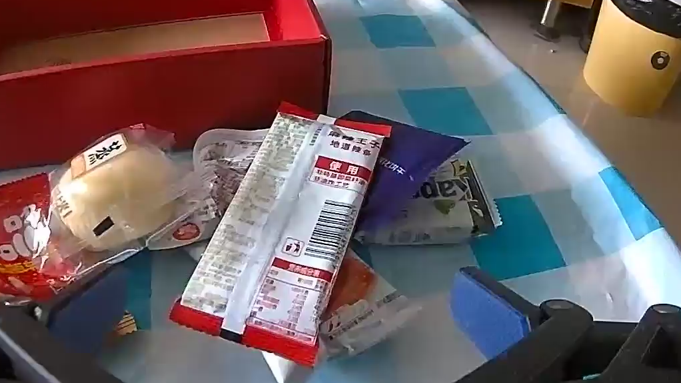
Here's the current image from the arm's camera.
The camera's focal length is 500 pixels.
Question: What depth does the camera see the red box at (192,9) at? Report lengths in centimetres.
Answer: Depth: 42.2 cm.

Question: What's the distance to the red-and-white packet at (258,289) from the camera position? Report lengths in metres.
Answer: Depth: 0.193 m.

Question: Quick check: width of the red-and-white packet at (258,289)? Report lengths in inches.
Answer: Roughly 2.2 in.

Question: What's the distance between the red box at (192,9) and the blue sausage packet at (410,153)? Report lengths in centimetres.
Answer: Around 26.3 cm, point to point.

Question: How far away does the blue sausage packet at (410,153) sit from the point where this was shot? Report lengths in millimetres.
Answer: It's roughly 246 mm from the lens.

